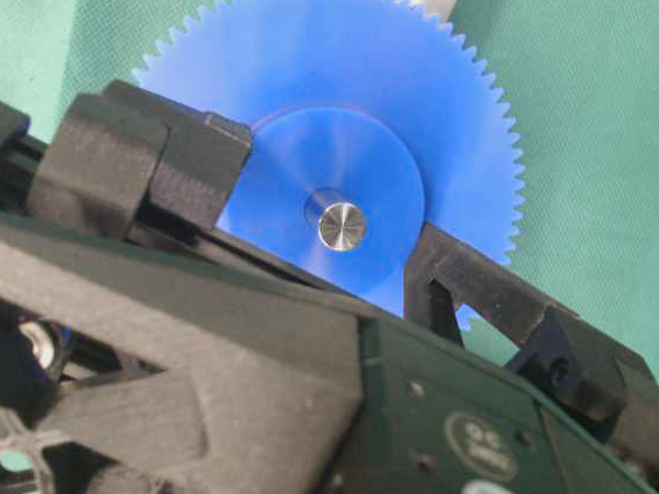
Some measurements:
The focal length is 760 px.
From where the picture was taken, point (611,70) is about 24.3cm away.
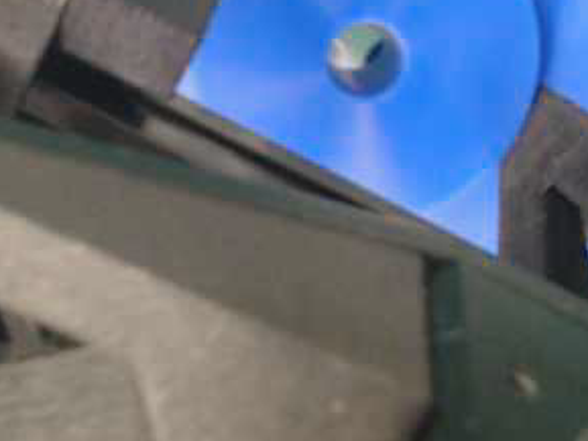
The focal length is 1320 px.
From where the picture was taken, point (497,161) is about 17.5cm away.
